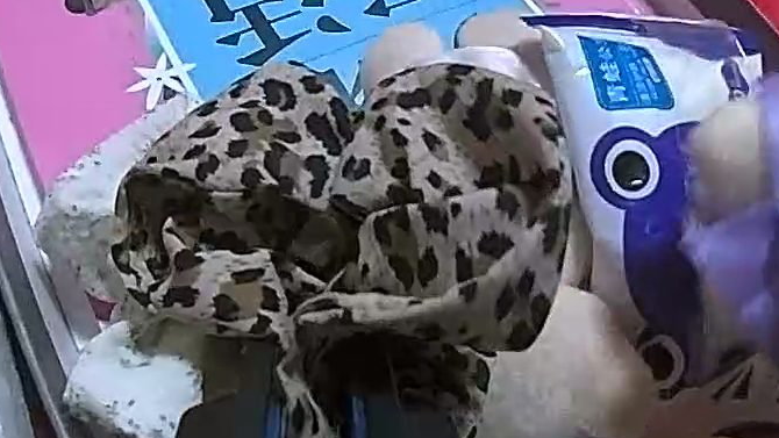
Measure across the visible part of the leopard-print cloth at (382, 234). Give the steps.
Physical size ≈ 6.0 cm
Edge pixels: (251, 340), (550, 100)
Apparent size = sqrt((550 - 251)^2 + (340 - 100)^2) = 383 px
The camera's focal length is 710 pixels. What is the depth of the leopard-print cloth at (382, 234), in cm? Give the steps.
Distance from the camera = focal length * physical size / apparent size = 710 * 6.0 / 383 = 11.1 cm
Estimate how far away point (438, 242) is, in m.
0.10
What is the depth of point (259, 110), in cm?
12.5
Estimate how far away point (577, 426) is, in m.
0.12
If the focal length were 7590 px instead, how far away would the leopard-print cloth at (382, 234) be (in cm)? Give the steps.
Distance from the camera = focal length * physical size / apparent size = 7590 * 6.0 / 383 = 118.9 cm
